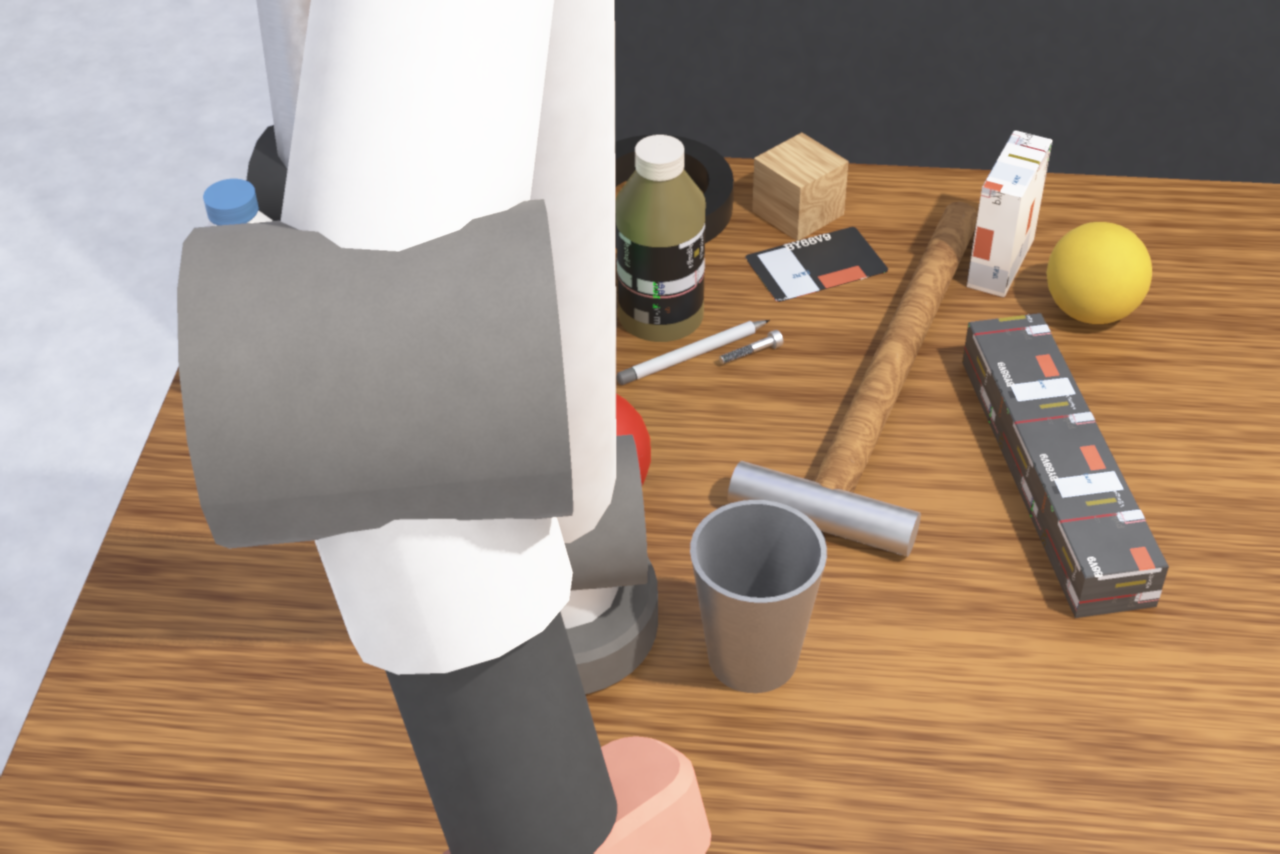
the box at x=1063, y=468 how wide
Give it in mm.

around 57 millimeters

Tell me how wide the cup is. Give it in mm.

around 64 millimeters

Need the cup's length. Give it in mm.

around 103 millimeters

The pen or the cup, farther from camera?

the pen

